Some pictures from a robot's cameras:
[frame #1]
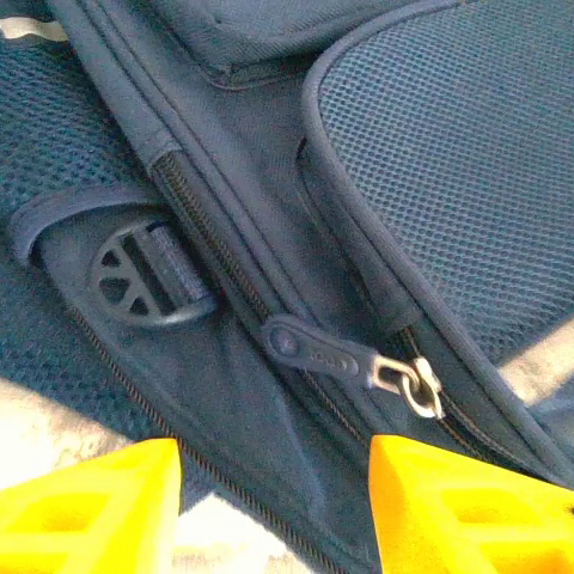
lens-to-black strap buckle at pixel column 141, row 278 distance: 5.1 in
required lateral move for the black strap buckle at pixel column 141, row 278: left
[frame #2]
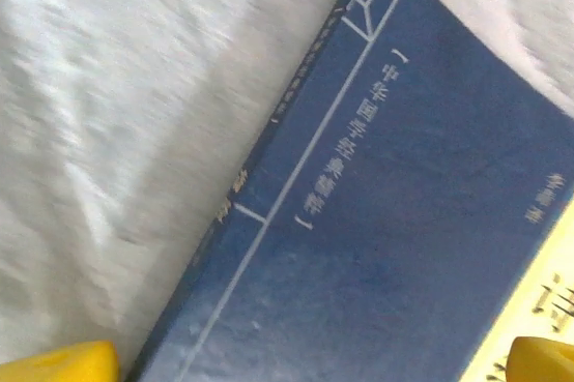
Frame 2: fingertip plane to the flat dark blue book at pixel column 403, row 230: 0.9 in
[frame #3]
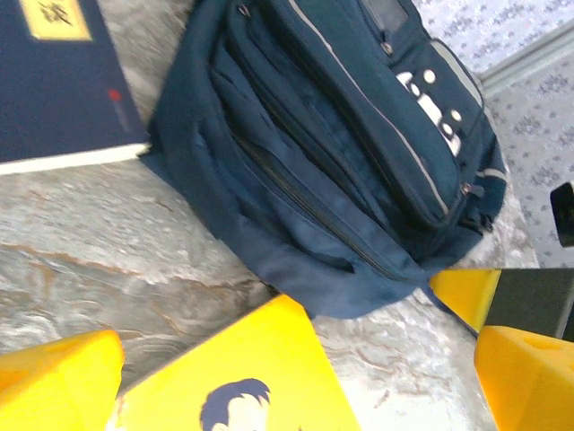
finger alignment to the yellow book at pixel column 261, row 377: left: 0.9 in and down: 4.7 in
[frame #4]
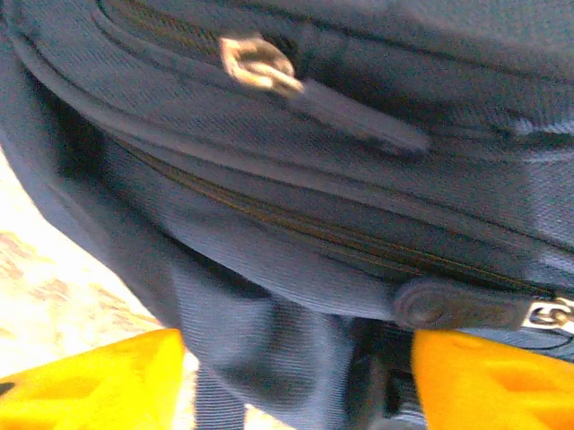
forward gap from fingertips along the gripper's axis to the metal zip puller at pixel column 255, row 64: 0.3 in
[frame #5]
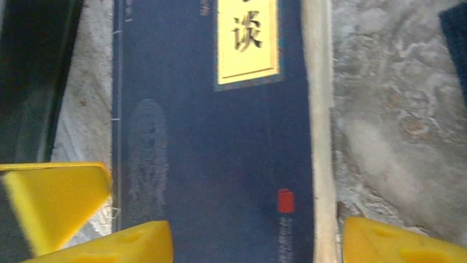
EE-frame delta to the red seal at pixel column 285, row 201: right: 0.4 in, up: 0.2 in and forward: 0.4 in
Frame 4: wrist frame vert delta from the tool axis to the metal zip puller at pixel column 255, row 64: up: 2.7 in
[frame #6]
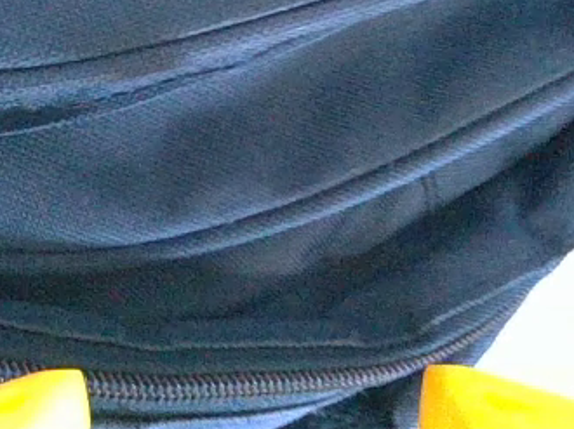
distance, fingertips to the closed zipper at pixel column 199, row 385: 1.3 in
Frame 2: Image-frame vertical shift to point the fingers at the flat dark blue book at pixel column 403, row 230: up
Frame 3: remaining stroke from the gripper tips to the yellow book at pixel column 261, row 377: 3.6 in
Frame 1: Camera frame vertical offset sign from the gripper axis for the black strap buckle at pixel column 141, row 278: up
